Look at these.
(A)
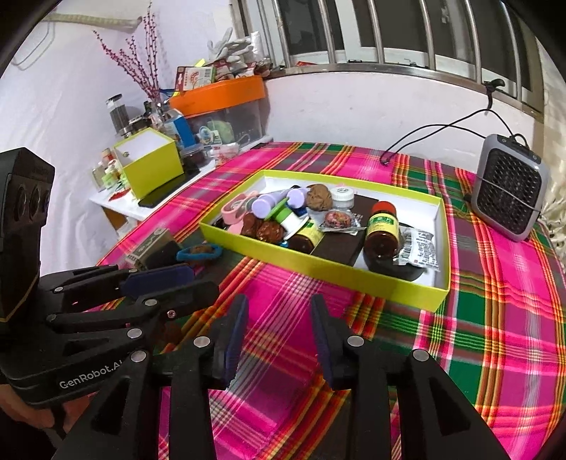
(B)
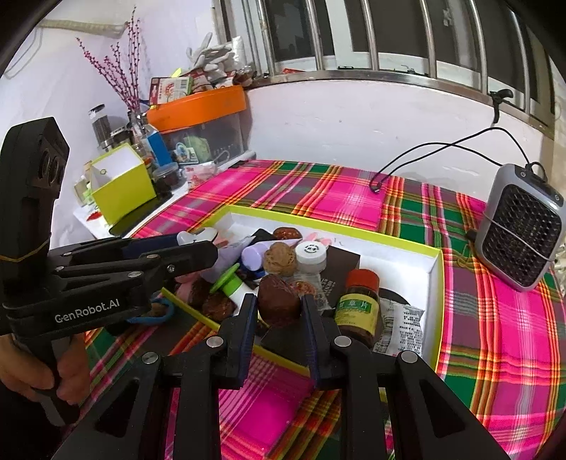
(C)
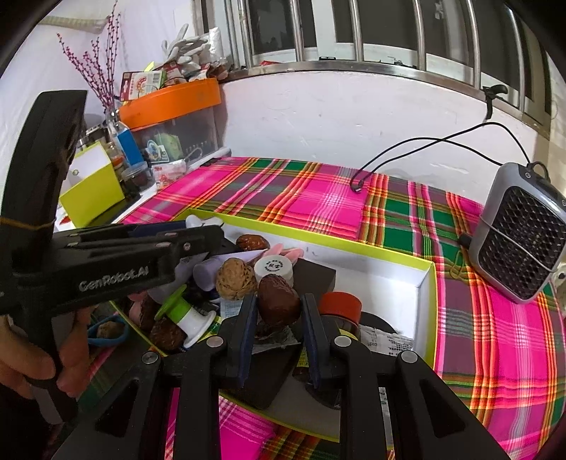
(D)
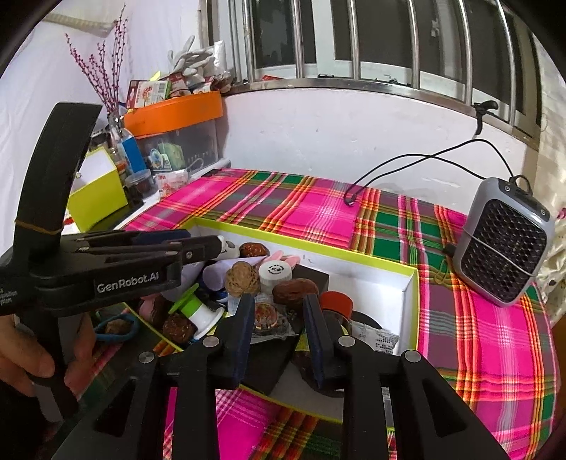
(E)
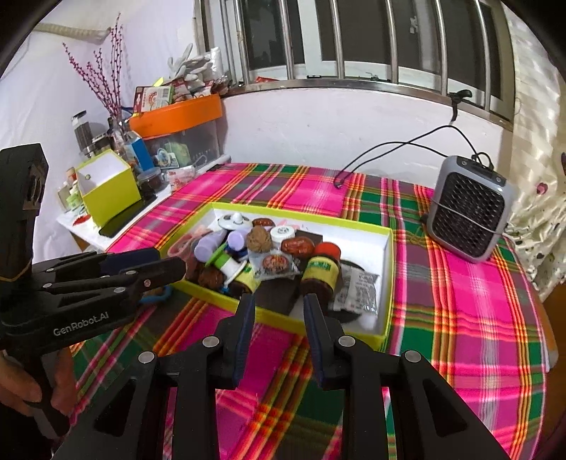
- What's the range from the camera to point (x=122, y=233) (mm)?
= 375
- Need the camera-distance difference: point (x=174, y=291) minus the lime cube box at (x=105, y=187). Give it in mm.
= -121
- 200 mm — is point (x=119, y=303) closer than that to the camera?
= Yes.
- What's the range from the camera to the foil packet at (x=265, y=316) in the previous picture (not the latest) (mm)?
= 151
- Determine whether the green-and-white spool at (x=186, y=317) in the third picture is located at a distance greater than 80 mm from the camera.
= Yes.
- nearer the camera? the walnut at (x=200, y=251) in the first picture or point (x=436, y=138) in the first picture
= walnut at (x=200, y=251) in the first picture
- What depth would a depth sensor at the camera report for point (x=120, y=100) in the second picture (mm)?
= 678
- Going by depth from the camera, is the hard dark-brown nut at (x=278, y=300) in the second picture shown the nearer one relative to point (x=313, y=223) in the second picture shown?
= Yes.
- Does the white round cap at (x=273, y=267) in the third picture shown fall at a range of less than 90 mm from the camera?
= No.
